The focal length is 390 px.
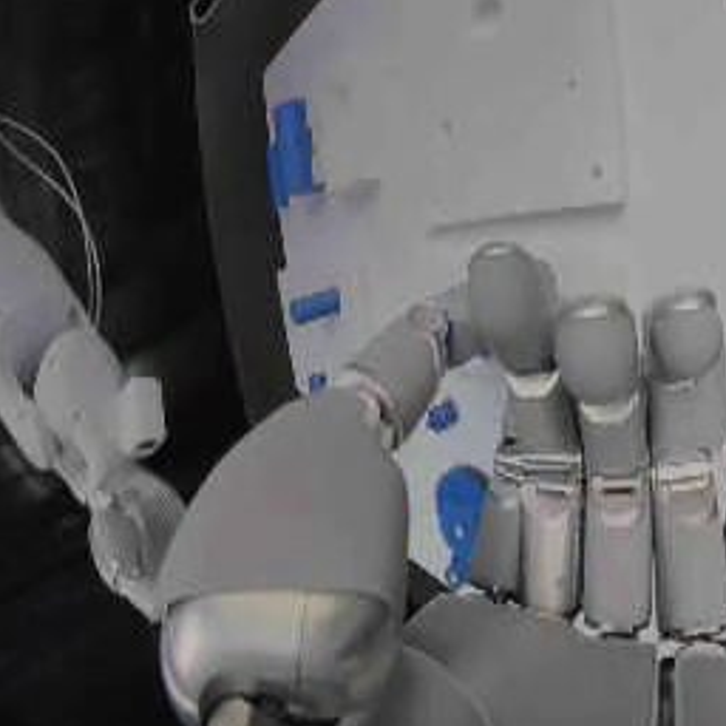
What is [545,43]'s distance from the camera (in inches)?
4.89

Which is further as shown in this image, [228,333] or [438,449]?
[228,333]

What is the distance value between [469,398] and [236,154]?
0.399 metres

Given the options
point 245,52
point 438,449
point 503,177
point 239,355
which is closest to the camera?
point 503,177

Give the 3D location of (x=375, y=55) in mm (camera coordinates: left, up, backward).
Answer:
(-1, 146, -208)

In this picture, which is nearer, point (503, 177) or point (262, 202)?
point (503, 177)

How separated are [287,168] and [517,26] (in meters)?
0.187

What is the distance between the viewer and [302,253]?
0.329 m

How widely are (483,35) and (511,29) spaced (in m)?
0.015

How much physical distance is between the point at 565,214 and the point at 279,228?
0.297 meters

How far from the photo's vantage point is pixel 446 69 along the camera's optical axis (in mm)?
168

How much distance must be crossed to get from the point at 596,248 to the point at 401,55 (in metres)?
0.137

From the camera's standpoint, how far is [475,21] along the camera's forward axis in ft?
0.488

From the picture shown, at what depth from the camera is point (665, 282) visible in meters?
0.111

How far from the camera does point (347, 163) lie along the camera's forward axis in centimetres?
24.0

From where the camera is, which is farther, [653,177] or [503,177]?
[503,177]

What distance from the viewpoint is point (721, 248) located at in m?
0.092

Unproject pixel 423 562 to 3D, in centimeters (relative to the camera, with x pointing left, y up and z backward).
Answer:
(-4.3, -12.1, -27.9)

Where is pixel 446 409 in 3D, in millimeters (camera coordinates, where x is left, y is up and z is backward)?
(-46, -21, -214)

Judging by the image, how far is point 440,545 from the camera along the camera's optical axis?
255 millimetres

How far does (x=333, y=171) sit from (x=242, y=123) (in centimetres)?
24.9

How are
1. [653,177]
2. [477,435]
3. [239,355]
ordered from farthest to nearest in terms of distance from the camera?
[239,355]
[477,435]
[653,177]

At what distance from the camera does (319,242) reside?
0.303 metres
